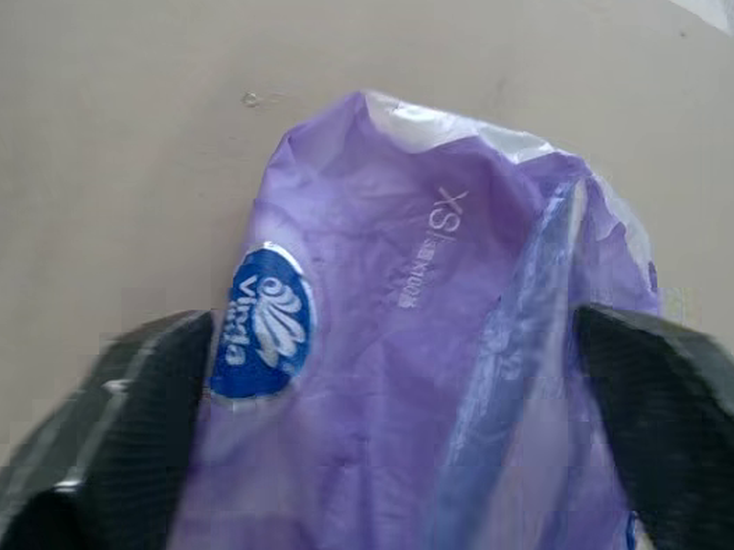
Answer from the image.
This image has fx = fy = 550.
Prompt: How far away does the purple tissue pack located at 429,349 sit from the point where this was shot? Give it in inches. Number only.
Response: 4.2

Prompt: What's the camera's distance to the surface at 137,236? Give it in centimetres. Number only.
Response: 12.8

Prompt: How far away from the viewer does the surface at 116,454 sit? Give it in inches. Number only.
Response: 2.5

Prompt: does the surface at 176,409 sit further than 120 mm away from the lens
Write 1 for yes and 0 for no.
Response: 0

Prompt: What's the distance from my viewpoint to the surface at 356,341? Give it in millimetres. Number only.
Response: 107

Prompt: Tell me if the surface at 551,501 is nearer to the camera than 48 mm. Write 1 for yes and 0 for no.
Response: 0

